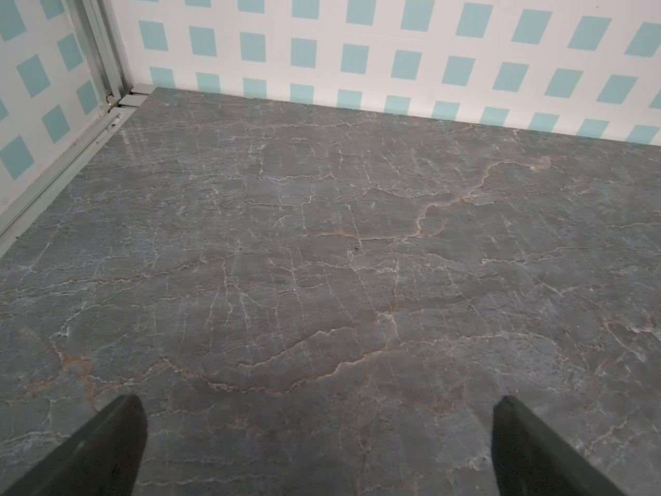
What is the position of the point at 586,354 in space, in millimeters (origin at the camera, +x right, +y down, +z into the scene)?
(157, 60, 228)

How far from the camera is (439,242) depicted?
276 mm

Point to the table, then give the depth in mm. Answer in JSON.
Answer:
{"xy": [348, 241], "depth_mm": 268}

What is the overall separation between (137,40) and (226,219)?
0.29 metres

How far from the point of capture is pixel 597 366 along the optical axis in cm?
22.5

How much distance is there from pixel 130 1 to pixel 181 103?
125 millimetres

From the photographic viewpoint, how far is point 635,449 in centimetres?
19.7

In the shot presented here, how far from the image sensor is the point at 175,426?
0.18m

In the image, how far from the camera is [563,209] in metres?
0.32

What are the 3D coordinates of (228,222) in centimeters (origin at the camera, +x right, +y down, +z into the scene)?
(-7.9, -2.0, 26.8)

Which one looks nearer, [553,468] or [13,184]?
[553,468]

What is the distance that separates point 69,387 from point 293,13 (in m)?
0.37

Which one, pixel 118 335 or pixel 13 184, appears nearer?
pixel 118 335

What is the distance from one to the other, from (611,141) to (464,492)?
1.305 ft

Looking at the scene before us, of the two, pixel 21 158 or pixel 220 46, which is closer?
pixel 21 158

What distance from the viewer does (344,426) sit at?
7.40 inches

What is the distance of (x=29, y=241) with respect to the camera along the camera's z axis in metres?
0.24

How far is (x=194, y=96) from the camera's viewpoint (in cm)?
38.5
